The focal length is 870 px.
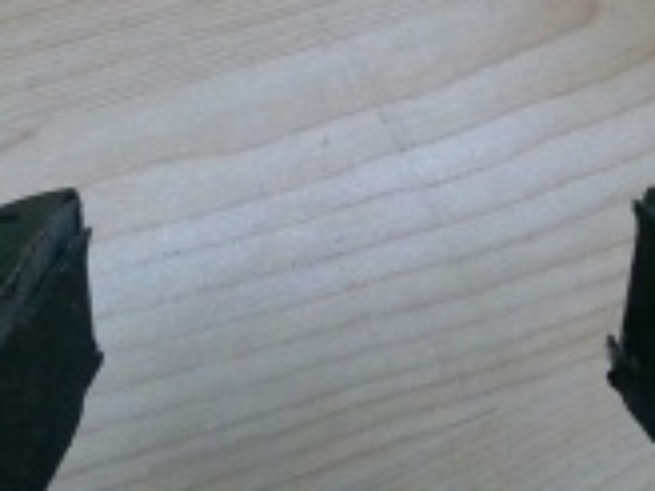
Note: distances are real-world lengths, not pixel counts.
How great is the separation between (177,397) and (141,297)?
0.068 ft

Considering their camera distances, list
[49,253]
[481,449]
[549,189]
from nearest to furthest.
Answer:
[49,253], [481,449], [549,189]

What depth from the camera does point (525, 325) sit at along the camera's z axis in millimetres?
166

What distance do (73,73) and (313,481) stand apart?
0.098m

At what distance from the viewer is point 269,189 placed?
0.570 feet

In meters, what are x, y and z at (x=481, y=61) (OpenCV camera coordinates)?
(0.033, -0.040, 0.193)

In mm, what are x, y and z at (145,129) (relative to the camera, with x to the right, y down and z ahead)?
(-37, -24, 177)

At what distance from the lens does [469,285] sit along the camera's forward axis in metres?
0.168

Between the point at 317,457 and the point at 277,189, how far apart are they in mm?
54

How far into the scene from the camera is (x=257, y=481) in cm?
14.8

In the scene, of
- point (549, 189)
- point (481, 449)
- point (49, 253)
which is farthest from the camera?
point (549, 189)

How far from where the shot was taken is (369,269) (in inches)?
6.61

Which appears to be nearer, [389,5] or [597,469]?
[597,469]

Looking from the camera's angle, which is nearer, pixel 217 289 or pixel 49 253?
pixel 49 253

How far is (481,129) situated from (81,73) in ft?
0.278

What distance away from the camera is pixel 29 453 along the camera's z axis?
0.086m

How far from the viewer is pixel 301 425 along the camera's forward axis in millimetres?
153

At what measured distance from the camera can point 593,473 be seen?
0.506 feet

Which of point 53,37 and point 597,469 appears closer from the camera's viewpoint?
point 597,469

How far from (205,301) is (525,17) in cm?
9.9

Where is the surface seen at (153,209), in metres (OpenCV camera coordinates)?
(-0.034, -0.007, 0.169)

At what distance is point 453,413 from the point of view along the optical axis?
0.514 feet
